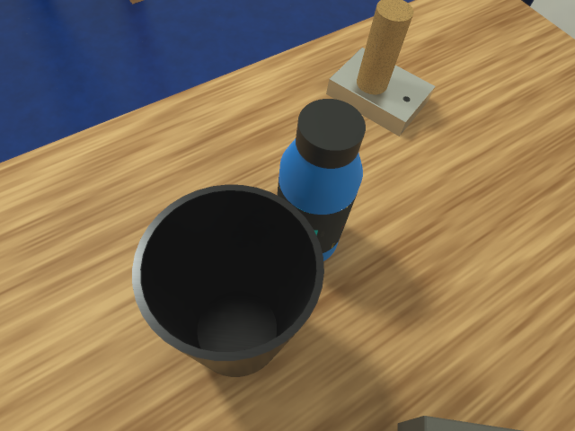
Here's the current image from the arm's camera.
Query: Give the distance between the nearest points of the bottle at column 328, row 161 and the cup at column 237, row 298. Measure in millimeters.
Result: 20 millimeters
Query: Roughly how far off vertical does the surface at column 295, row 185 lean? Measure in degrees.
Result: 20 degrees
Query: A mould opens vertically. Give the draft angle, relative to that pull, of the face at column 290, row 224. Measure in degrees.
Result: 7 degrees
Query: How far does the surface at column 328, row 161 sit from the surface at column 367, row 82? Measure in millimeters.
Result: 157 millimeters
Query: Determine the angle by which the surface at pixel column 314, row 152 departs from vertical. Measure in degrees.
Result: 0 degrees
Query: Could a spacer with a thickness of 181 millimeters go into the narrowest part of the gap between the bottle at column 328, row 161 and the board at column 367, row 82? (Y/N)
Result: N
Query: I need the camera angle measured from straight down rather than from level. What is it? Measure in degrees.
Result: 30 degrees
